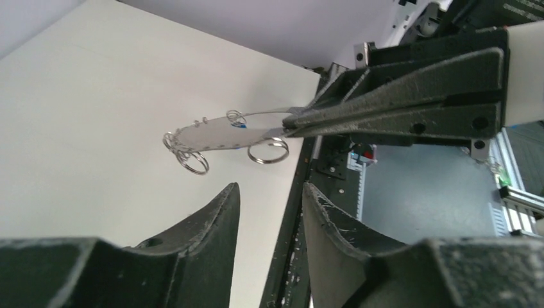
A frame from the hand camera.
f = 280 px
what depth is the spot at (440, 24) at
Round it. 0.27 m
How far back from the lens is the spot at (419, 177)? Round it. 0.69 m
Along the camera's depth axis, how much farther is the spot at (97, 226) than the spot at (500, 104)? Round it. 0.32 m
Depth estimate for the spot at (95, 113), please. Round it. 0.59 m
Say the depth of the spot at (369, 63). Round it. 0.21 m
